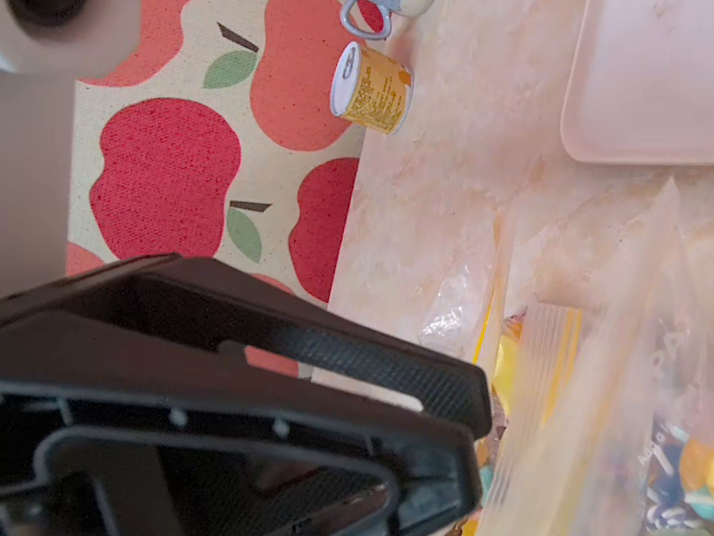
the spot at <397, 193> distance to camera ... 61.6 cm
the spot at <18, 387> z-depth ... 9.6 cm
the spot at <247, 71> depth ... 74.3 cm
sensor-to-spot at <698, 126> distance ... 26.4 cm
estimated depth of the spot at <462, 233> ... 47.7 cm
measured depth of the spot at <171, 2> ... 71.0 cm
